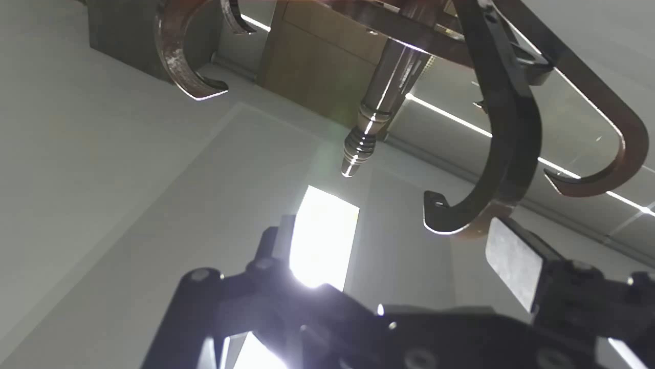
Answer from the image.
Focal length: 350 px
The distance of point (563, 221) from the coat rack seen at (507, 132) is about 3.3 meters.
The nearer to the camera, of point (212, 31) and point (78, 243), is point (78, 243).
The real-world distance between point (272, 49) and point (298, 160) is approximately 1.4 meters.
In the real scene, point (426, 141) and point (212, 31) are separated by 1.8 meters, point to point.
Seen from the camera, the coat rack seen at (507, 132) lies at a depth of 0.2 meters.
